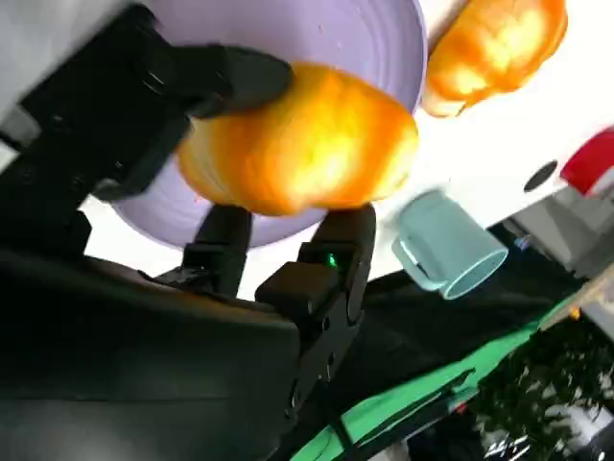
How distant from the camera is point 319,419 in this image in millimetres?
708

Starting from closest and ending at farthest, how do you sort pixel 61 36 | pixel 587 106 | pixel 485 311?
pixel 61 36 < pixel 587 106 < pixel 485 311

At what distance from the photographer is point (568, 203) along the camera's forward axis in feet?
5.38

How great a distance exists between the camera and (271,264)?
35.0cm

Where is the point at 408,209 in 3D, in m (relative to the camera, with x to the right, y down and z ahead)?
(0.107, -0.026, 0.399)

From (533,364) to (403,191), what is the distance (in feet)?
12.12

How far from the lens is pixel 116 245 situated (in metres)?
0.24

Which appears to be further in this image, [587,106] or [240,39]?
[587,106]

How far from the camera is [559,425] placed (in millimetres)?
3322

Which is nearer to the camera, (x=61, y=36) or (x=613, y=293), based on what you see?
(x=61, y=36)

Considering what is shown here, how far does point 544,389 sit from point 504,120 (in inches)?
147.95

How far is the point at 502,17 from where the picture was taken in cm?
22.2

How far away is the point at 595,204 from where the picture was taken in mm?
1543

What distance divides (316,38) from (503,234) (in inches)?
37.43

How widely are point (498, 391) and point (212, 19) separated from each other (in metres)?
4.09

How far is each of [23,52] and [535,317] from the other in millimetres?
1011

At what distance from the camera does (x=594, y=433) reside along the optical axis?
3286 mm

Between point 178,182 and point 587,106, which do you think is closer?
point 178,182

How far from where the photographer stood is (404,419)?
1084 mm

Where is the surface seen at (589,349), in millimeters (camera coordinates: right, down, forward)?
(2333, 952, 3075)

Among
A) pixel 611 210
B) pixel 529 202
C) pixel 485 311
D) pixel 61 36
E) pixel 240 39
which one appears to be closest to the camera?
pixel 61 36

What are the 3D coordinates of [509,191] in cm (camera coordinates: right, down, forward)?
(27.5, -5.8, 50.8)

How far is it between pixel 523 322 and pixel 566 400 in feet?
10.25
